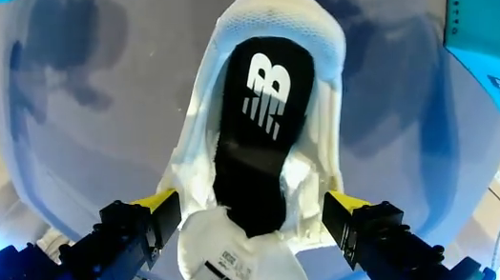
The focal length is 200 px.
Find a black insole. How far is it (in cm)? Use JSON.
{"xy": [270, 71], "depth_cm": 12.6}
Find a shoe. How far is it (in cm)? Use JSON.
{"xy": [253, 168], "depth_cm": 15.2}
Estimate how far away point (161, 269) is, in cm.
31.0
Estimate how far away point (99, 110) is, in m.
0.185
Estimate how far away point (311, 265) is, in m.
0.292
